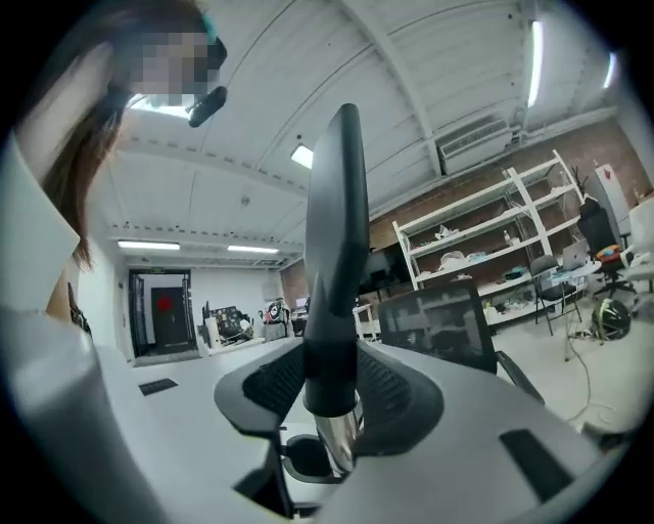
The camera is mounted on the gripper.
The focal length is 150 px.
Question: Need depth of the spot at <434, 189> from the camera. Answer in centimetres. Number only.
Answer: 259

Question: How far back from the lens is the spot at <377, 215>? Answer in centimetres. Number only.
Answer: 339

Question: Compare the depth of the spot at <247, 276> and the spot at <296, 213>. Which is farther?
Answer: spot at <247, 276>

Question: What's the z-distance of the spot at <220, 145> from the camera? Answer in centimetres. Number only.
Answer: 135

Question: For this image, determine the depth of the spot at <317, 124>. Answer in centimetres. Number only.
Answer: 148

Question: Give me the depth of the spot at <206, 220>. Answer in centimetres. Number only.
Answer: 257

Question: Based on this photo, what's the distance between the spot at <434, 189> and the spot at <206, 220>? Answer in centimetres. Number only.
Answer: 463

